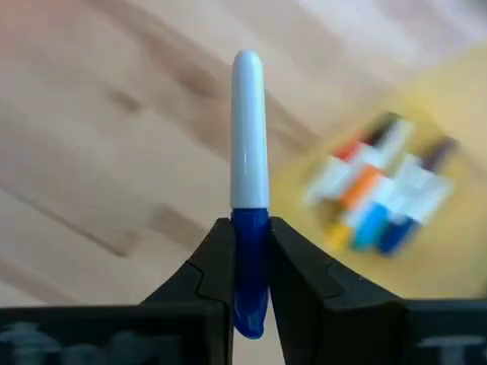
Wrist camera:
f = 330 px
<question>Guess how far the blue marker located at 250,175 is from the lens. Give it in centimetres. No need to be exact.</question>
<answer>10</answer>
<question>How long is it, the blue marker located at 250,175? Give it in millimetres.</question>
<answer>89</answer>
